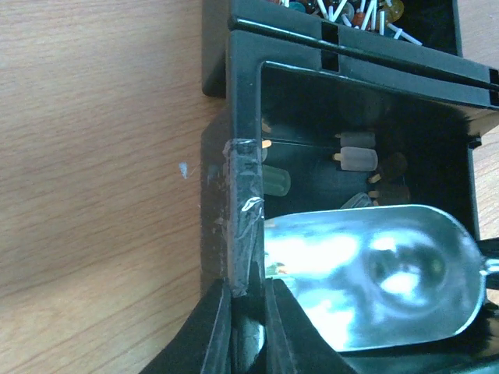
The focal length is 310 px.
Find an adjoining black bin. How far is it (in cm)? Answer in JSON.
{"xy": [313, 93], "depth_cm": 12.3}
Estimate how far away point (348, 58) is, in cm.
11.2
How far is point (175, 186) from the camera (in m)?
0.15
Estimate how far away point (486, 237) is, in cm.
24.2
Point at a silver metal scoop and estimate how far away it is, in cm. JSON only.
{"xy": [387, 276], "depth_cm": 13.7}
